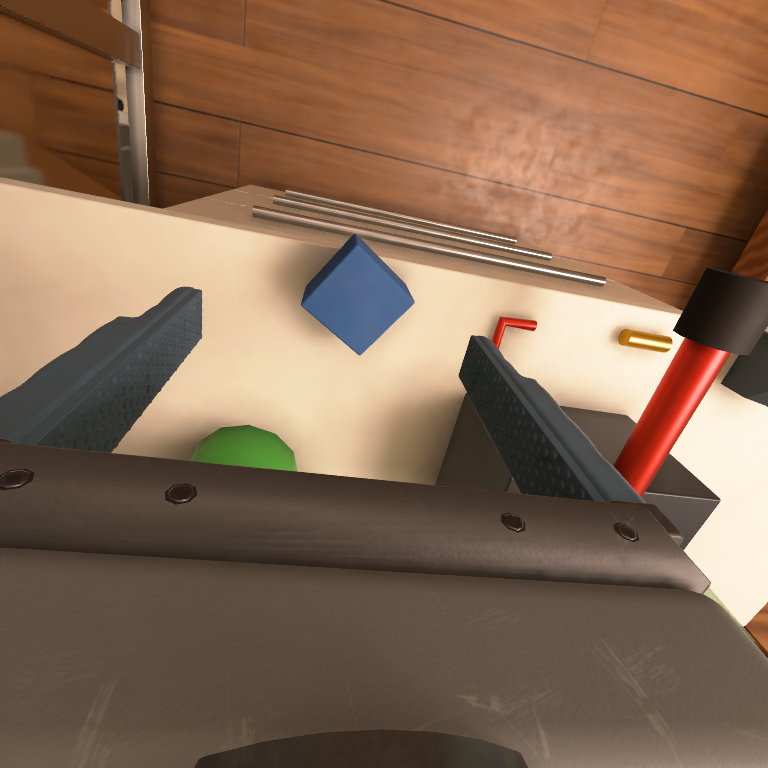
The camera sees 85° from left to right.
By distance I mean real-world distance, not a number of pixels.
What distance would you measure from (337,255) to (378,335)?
0.068 m

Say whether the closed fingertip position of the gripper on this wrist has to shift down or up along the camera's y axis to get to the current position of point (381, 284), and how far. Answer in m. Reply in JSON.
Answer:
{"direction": "up", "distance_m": 0.047}

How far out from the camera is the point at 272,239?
325 mm

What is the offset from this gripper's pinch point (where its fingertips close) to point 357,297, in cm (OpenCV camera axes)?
(0.2, -3.9, 9.6)

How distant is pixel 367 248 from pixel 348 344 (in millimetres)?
73

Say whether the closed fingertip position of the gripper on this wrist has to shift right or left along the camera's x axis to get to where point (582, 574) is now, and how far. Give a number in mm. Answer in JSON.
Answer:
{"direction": "right", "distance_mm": 55}

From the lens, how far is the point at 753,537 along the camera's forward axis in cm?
55.3

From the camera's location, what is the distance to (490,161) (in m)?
1.041

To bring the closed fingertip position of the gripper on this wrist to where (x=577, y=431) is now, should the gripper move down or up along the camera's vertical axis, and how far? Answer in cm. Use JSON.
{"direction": "down", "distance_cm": 3.9}

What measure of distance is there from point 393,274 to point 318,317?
6.9 centimetres

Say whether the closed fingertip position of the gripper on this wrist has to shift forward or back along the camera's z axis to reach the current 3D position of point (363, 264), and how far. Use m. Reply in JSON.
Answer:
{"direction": "forward", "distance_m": 0.085}

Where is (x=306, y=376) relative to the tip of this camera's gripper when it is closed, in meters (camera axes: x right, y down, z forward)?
(-0.050, 0.017, 0.177)

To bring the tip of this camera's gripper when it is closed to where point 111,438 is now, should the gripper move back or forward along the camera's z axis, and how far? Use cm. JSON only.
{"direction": "back", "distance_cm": 8.6}

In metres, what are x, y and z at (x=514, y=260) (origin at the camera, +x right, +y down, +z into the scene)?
(0.204, -0.193, 0.654)

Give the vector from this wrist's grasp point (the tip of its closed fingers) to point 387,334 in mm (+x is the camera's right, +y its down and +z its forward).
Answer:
(25, -20, 165)

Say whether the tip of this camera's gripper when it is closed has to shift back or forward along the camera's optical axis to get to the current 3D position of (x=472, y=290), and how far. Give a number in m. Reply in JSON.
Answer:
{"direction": "forward", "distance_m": 0.153}

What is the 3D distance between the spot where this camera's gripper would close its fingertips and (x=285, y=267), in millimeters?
158

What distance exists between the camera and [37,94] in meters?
0.619

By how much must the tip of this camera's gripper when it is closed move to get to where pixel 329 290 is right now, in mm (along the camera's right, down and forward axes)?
(-17, -43, 92)

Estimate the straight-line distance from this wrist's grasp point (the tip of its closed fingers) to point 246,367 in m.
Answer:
0.196
